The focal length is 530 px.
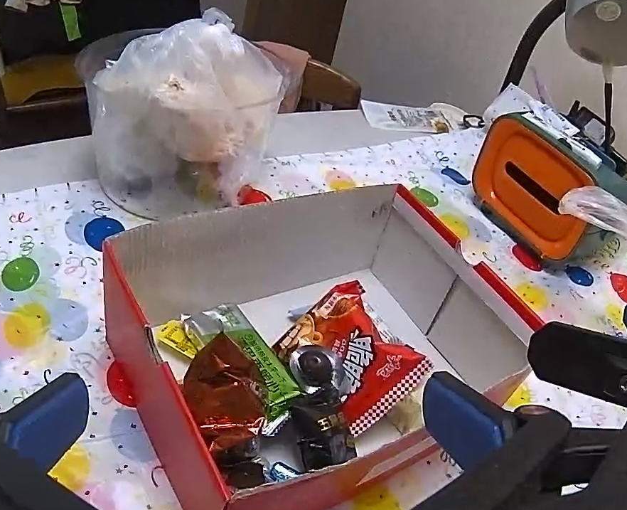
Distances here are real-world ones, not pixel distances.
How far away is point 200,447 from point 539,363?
0.176 metres

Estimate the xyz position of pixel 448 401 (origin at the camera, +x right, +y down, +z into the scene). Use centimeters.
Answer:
(3.4, 3.6, 12.6)

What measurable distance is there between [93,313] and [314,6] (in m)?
2.376

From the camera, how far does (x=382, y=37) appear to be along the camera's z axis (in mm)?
1236

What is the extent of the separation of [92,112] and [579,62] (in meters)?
0.802

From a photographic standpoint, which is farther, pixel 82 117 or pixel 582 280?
pixel 82 117

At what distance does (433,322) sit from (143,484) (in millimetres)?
299

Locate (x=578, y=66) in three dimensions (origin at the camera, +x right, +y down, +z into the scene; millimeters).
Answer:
(480, -330, 825)

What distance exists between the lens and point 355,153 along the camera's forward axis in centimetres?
75.3

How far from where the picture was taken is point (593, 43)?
584mm

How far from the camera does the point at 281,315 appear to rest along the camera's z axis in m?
0.487

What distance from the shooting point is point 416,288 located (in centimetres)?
50.7

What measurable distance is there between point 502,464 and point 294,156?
2.159 feet

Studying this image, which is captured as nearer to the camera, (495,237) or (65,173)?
(65,173)

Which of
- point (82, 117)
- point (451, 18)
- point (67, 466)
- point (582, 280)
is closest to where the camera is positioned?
point (67, 466)

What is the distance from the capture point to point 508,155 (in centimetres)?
65.3

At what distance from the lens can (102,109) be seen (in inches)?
19.56

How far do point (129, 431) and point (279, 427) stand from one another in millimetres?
111

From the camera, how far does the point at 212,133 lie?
49.3 centimetres

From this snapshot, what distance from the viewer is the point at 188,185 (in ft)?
1.798

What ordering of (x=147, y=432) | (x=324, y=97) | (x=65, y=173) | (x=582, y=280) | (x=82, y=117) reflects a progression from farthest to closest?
(x=82, y=117), (x=324, y=97), (x=582, y=280), (x=65, y=173), (x=147, y=432)

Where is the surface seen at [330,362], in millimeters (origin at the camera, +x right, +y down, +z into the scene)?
(13, 82, 403)

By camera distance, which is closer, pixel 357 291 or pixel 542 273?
pixel 357 291
